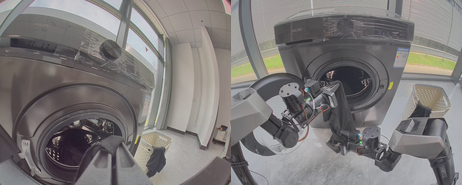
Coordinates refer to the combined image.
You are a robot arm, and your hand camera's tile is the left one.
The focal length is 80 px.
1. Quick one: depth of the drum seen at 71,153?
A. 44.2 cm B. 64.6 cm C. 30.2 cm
C. 30.2 cm
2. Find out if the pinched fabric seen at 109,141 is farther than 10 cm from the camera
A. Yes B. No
B. No
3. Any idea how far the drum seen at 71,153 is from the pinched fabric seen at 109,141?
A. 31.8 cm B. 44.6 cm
B. 44.6 cm
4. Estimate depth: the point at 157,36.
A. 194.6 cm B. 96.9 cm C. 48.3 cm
A. 194.6 cm
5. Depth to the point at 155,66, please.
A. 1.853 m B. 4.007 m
A. 1.853 m
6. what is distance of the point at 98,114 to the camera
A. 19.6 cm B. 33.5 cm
A. 19.6 cm
